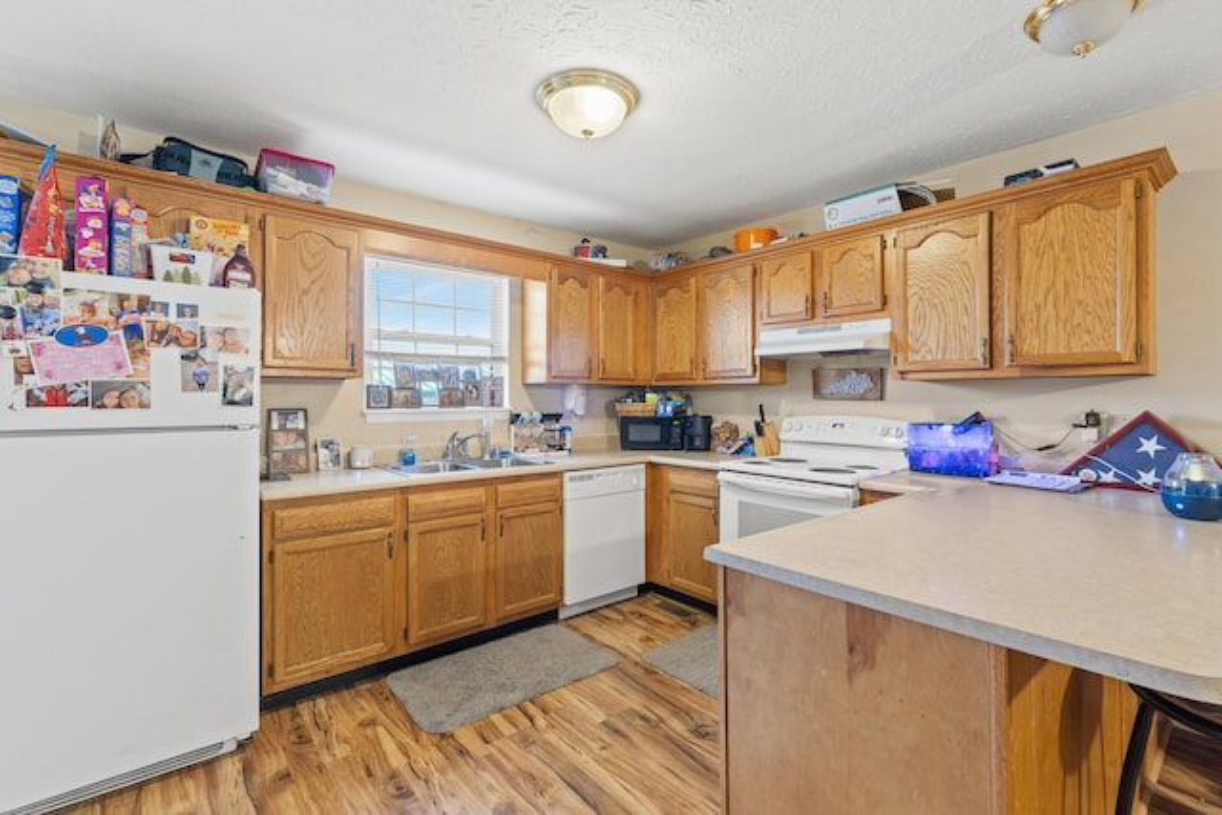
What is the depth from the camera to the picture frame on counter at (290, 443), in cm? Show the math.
Edges: (286, 407), (287, 478)
Physical size across the view ≈ 34.4 cm
Size in the image = √((287 − 286)² + (478 − 407)²) = 71 px
Focal length ≈ 560 px
Distance = focal length × physical size ÷ size in the image = 560 × 34.4 ÷ 71 = 271.3 cm
